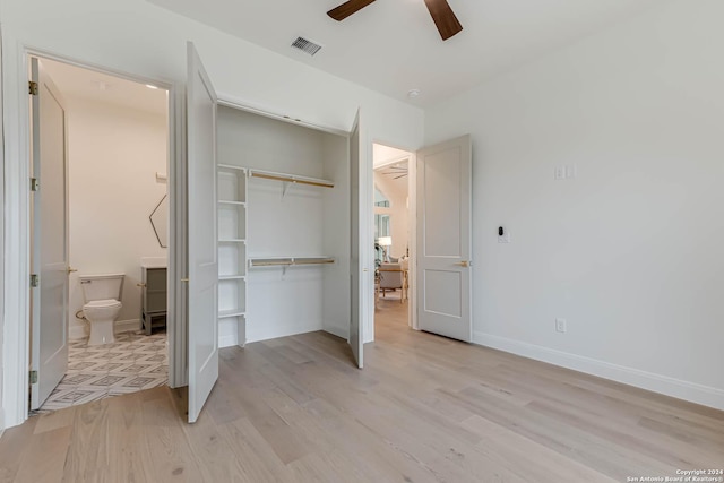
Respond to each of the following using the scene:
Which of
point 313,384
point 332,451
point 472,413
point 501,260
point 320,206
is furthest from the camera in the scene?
point 320,206

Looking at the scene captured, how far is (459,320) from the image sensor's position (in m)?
3.84

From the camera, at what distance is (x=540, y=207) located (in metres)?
3.23

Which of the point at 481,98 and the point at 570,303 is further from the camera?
the point at 481,98

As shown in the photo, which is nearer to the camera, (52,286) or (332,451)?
(332,451)

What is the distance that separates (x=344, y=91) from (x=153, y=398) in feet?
11.0

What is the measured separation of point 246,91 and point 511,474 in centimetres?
333

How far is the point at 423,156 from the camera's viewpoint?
4.27 meters

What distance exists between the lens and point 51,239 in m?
2.45

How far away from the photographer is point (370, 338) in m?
3.90

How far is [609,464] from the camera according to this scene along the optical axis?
66.0 inches

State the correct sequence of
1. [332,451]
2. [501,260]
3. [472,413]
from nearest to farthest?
[332,451], [472,413], [501,260]

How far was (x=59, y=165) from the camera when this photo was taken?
105 inches

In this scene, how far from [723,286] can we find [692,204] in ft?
1.96

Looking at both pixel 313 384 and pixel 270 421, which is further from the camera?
pixel 313 384

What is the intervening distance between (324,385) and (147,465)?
125 cm

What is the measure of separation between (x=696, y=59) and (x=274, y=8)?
122 inches

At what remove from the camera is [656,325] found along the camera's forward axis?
2545 mm

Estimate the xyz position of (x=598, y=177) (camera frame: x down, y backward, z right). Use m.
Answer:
(-0.55, -2.84, 2.03)

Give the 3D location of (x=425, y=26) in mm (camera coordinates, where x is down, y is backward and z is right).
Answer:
(-1758, -2713, 523)

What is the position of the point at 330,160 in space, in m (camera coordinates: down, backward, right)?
(-1.06, -4.34, -0.41)

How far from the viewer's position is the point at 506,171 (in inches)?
138

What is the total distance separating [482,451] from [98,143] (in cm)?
532
